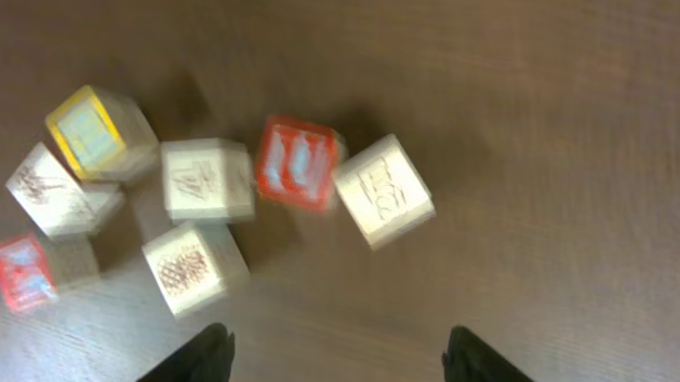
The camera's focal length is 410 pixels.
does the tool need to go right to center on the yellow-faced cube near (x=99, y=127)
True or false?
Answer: false
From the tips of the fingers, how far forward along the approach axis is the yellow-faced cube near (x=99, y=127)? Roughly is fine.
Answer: 11cm
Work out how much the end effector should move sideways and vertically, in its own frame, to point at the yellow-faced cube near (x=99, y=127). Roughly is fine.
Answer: 11cm to the left, 2cm up
